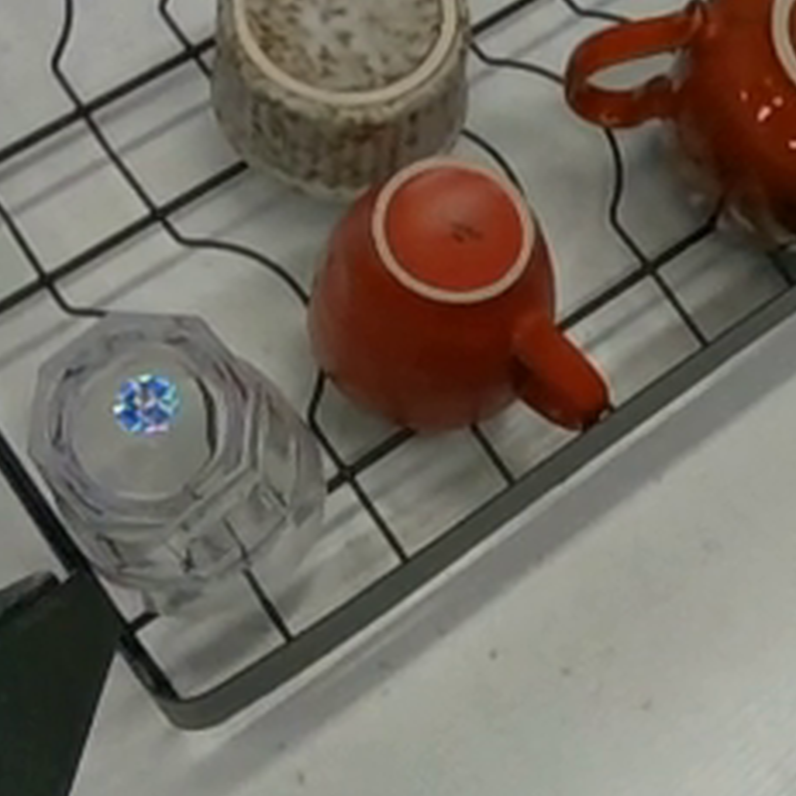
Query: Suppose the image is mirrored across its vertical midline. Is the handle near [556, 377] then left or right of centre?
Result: Left.
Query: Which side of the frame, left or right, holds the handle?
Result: Right.
